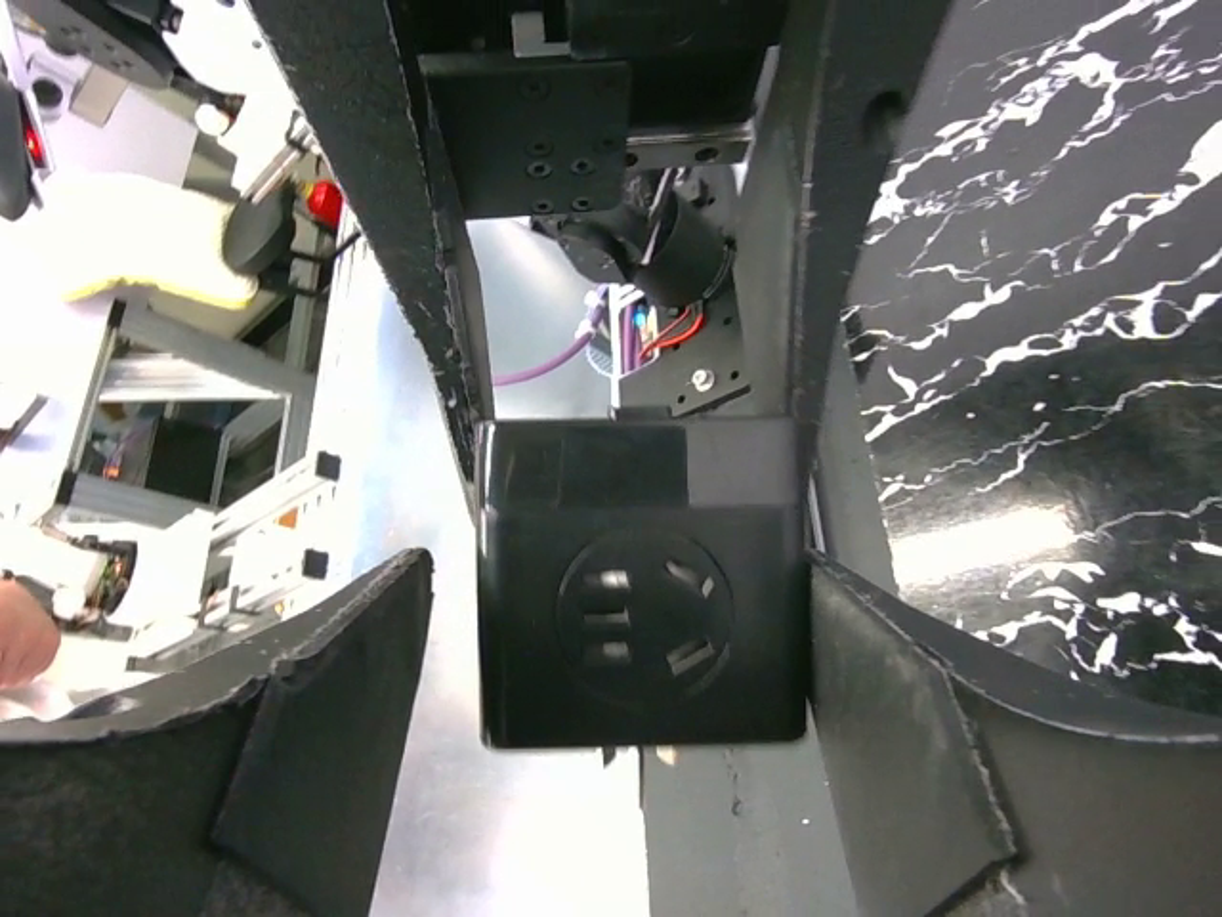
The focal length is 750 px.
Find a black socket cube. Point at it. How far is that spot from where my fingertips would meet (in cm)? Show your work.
Where the fingertips would meet: at (609, 564), depth ≈ 14.9 cm
Black socket cube: at (646, 587), depth ≈ 12.8 cm
Forward = object depth − fingertip depth = 12.8 − 14.9 = -2.1 cm
Right of the fingertips ≈ 0.6 cm
Down from the fingertips ≈ 0.1 cm
Total distance = √(forward² + right² + down²) = √((-2.1)² + 0.6² + 0.1²) = 2.2 cm
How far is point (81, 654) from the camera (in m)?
1.02
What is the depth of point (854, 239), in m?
0.13
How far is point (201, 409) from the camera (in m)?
2.81
